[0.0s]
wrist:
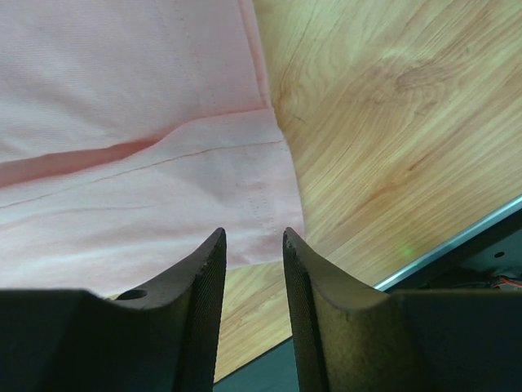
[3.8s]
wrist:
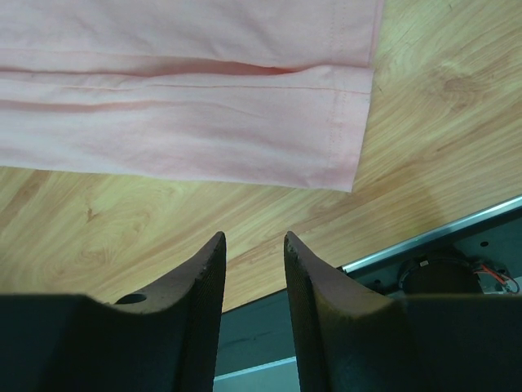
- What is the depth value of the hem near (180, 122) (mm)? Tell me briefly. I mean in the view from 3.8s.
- Close to 260 millimeters.
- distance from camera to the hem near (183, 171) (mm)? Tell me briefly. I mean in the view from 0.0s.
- 149 millimeters or so.
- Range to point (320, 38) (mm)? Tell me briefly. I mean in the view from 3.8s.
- 209 millimeters.
